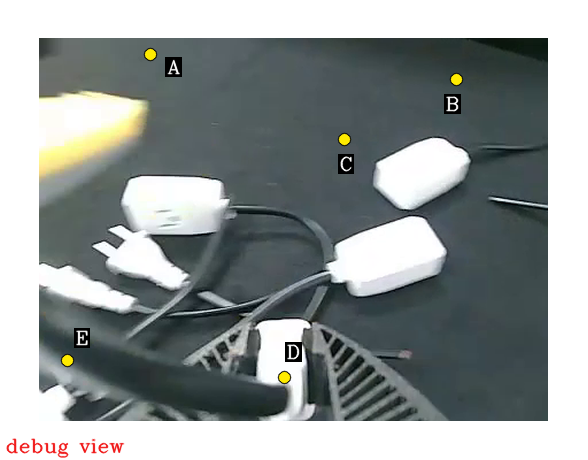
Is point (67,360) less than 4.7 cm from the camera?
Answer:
No
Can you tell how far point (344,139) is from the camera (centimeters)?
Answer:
The distance from the camera to point (344,139) is 33.3 cm.
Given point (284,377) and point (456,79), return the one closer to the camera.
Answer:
Comparing point (284,377) and point (456,79), the smaller distance from the camera belongs to point (284,377).
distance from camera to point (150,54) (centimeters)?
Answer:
The depth of point (150,54) is 39.2 cm.
